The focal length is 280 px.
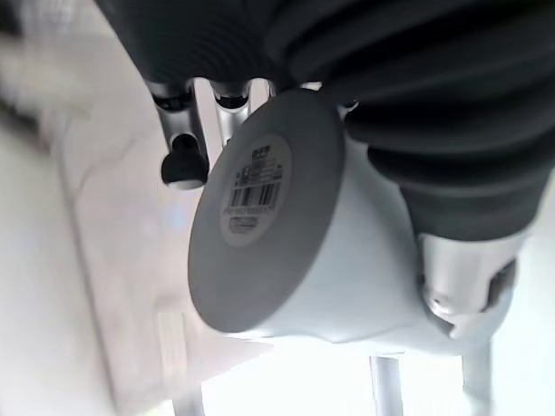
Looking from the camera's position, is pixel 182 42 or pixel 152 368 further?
pixel 152 368

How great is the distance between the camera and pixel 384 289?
0.264ft

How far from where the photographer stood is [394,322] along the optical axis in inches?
3.42

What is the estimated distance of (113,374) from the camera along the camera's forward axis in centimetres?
72.3

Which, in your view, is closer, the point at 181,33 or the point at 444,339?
the point at 181,33

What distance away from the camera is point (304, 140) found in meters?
0.08

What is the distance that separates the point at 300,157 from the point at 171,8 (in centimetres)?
4.4

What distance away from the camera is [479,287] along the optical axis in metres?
0.07

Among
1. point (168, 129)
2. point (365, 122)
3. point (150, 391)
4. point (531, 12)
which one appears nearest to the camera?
point (531, 12)

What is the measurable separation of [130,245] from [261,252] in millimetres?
788

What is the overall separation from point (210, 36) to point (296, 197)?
4.4 cm

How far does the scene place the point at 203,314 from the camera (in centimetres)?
9.2

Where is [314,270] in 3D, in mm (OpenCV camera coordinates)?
(9, 15, 68)

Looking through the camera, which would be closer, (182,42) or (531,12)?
(531,12)

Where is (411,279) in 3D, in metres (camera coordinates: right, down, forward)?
(0.040, 0.022, 0.084)

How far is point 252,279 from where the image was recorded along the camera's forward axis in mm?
79

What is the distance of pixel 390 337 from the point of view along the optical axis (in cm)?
9.0

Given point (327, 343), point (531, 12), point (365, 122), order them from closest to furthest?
point (531, 12), point (365, 122), point (327, 343)

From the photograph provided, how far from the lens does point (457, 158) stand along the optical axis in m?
0.06

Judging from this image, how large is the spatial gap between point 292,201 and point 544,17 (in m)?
0.06

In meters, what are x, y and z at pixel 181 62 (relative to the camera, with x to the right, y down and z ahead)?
(-0.027, -0.041, 0.083)

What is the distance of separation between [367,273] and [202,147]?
0.10 m

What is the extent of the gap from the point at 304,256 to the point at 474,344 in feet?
0.27
